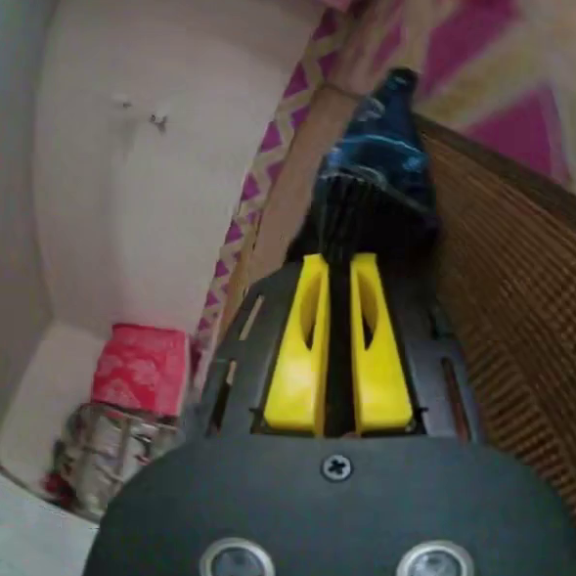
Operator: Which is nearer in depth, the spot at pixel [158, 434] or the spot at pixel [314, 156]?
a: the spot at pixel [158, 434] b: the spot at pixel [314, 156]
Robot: b
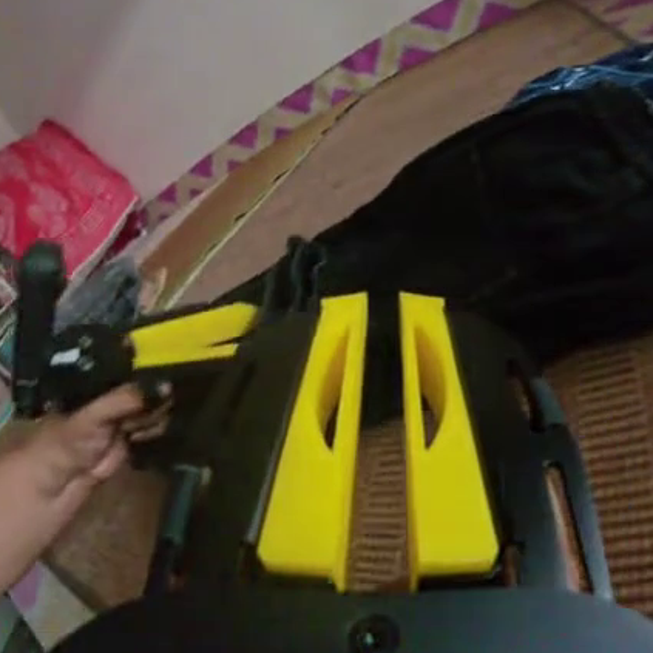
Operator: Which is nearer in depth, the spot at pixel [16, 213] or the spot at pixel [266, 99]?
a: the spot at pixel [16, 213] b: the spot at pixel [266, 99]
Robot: b
